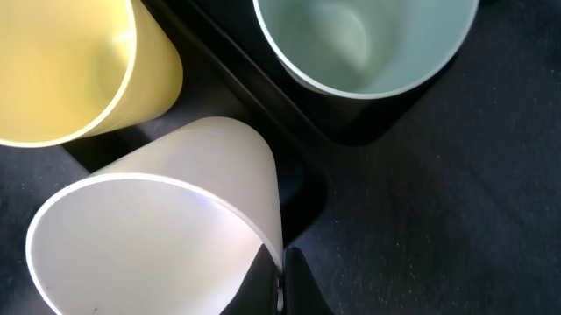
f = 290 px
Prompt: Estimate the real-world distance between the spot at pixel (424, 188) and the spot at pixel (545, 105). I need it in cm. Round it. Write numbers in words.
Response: Nine centimetres

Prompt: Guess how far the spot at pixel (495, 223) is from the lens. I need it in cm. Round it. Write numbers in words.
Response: Nineteen centimetres

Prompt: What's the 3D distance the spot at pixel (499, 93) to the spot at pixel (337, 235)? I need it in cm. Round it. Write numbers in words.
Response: Thirteen centimetres

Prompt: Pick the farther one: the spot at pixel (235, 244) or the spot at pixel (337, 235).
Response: The spot at pixel (337, 235)

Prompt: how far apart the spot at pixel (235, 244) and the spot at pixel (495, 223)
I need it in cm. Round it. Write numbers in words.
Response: Seventeen centimetres

